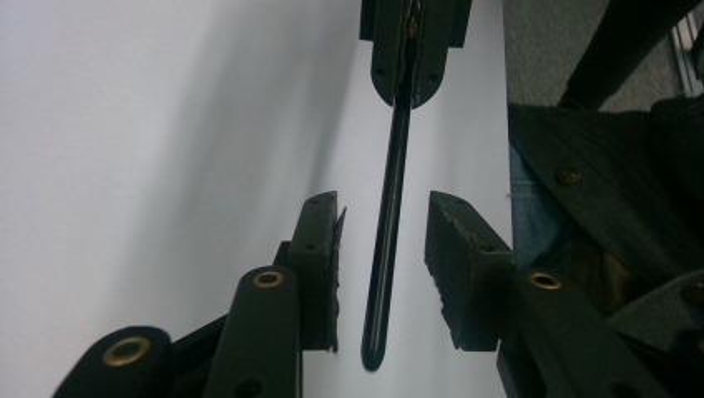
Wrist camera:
Looking through the camera, point (x=636, y=297) is about 23.7 cm away.
The 3D distance between point (x=455, y=305) and point (x=661, y=163) comes to 28.9 cm.
Going straight from point (x=538, y=279) to point (x=636, y=297) covers 23.0 cm.
Of point (x=455, y=305) and point (x=661, y=163), the camera is closer to point (x=455, y=305).
Point (x=118, y=219) appears at a camera distance of 19.6 cm.
